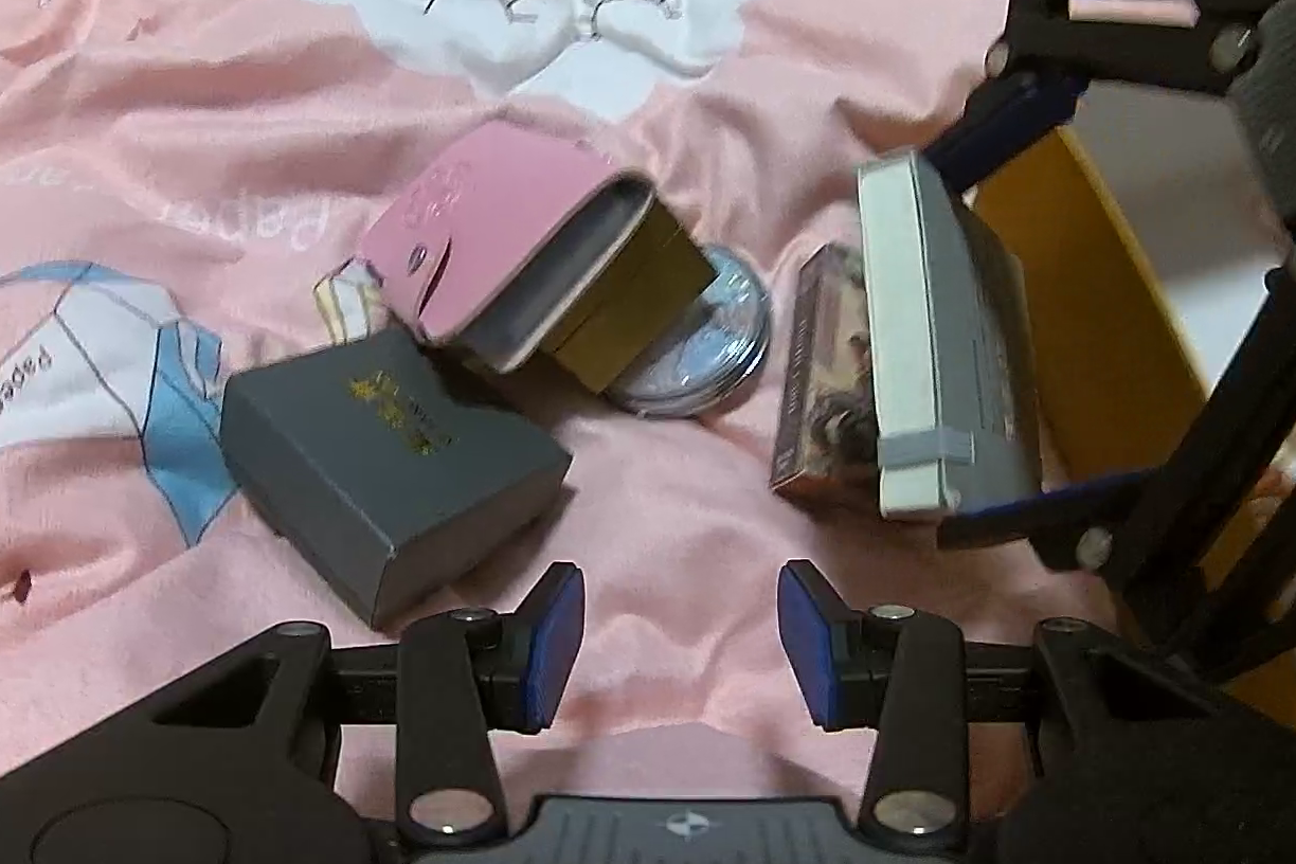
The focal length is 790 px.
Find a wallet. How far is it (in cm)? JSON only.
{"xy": [497, 241], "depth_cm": 21.6}
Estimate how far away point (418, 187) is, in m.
0.264
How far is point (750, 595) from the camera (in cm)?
21.3
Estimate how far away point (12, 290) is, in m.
0.171
